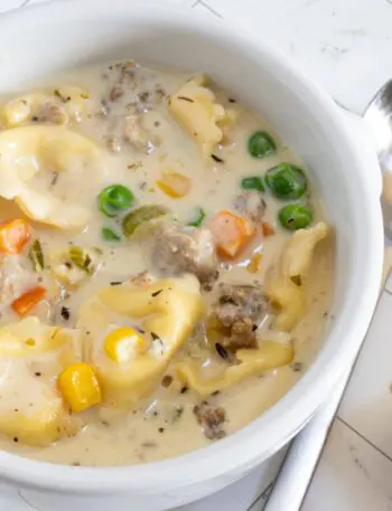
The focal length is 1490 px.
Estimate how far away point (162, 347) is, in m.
0.310
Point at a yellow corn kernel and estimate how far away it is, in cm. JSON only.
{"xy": [80, 386], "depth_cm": 30.4}
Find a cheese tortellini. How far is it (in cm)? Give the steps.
Location: (145, 348)
Edges: (101, 384), (187, 275)
Span in pixels = sqrt((187 - 101)^2 + (384 - 275)^2) = 139 px
Physical span: about 2.9 cm
Distance from the camera = focal length * physical span / span in pixels = 1490 * 2.9 / 139 = 31.1 cm
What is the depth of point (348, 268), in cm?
31.5
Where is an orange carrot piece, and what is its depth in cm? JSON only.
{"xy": [231, 233], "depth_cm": 33.0}
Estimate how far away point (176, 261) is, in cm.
32.2
